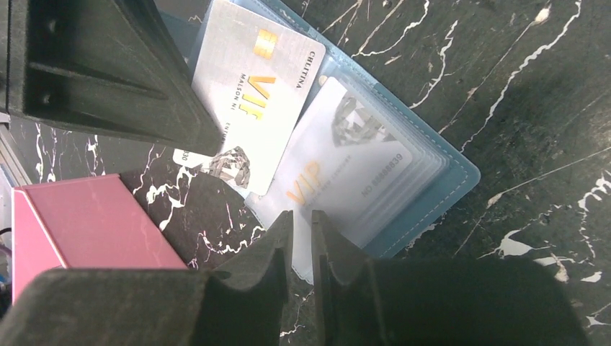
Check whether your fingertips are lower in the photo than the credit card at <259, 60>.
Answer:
yes
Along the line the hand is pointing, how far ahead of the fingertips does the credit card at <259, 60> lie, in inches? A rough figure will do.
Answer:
2 in
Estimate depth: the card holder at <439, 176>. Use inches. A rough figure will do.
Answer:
5 in
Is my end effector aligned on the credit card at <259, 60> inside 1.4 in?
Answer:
no
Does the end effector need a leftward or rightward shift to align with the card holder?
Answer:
right
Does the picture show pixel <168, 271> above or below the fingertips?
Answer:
below
